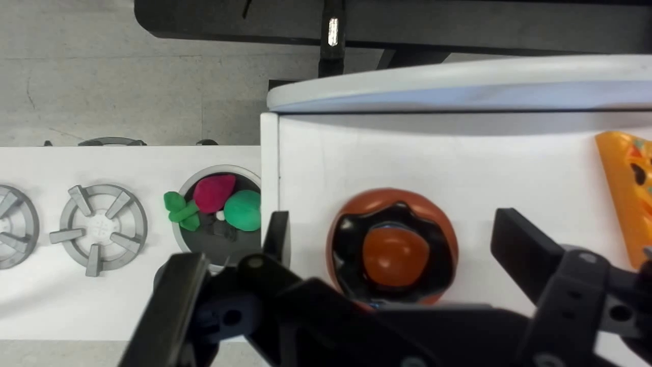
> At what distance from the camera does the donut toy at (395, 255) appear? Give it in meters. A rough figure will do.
0.17 meters.
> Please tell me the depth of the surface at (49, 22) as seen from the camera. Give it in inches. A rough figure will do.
41 inches.
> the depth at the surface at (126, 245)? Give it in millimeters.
558 millimeters.
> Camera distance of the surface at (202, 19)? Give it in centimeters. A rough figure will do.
30 centimeters.
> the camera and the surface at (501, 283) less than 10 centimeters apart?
Nope.
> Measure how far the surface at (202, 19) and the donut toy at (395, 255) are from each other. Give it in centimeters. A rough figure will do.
25 centimeters.
